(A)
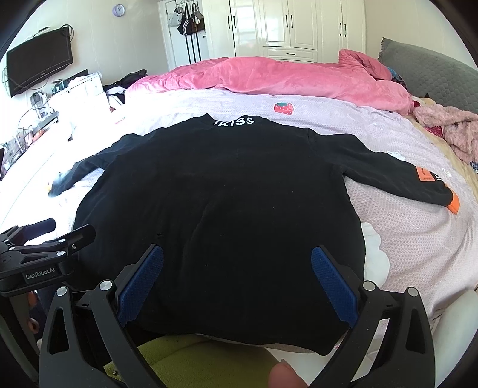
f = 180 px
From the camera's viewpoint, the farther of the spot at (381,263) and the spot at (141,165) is the spot at (141,165).
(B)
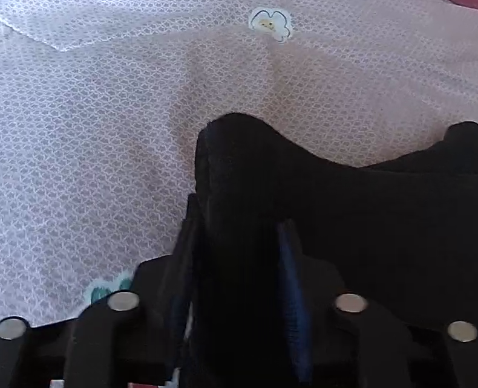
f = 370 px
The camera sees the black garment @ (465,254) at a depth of 14 centimeters.
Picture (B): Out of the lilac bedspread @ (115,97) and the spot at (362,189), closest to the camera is the spot at (362,189).
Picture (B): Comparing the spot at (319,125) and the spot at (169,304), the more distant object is the spot at (319,125).
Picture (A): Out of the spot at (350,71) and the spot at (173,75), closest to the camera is the spot at (350,71).
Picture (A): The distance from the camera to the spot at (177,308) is 14 centimeters.
